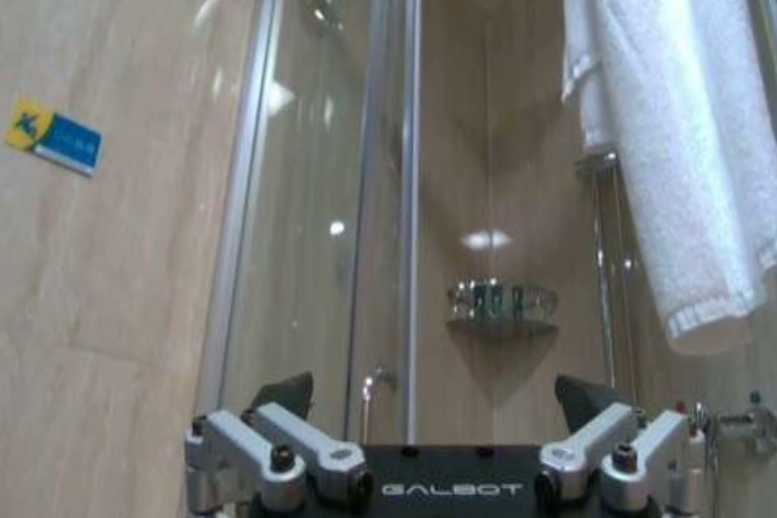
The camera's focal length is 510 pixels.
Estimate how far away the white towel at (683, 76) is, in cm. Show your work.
Actual size ~ 19.6 cm
Edges: (581, 99), (757, 61)
Size in pixels = sqrt((757 - 581)**2 + (99 - 61)**2) = 180 px
Depth = focal length * actual size / size in pixels = 510 * 19.6 / 180 = 55.5 cm
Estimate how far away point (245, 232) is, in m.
0.961
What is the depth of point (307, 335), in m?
0.753
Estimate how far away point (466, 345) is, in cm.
139.8
